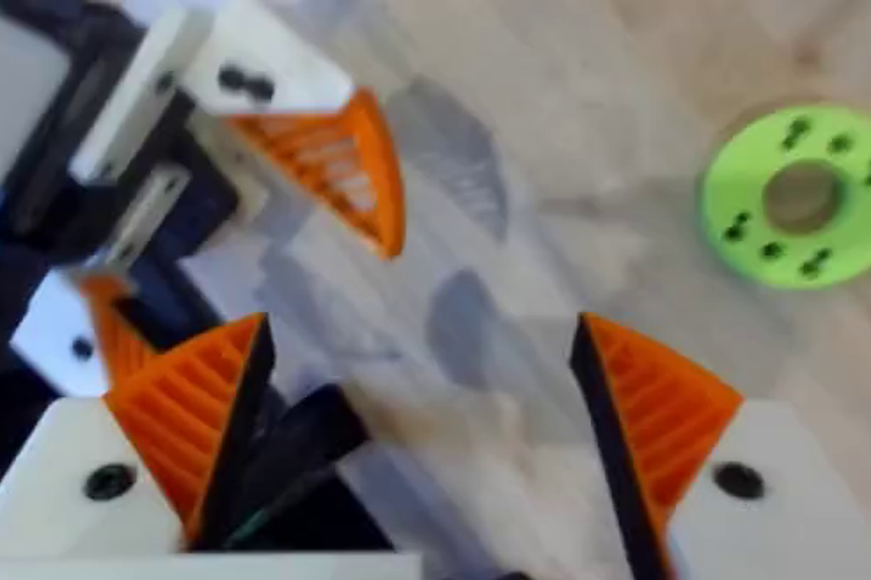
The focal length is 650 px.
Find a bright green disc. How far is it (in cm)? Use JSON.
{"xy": [802, 135], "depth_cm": 30.5}
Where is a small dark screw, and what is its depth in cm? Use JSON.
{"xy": [735, 481], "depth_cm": 12.1}
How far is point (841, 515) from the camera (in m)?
0.11
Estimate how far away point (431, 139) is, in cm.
38.0
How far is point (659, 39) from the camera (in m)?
0.33
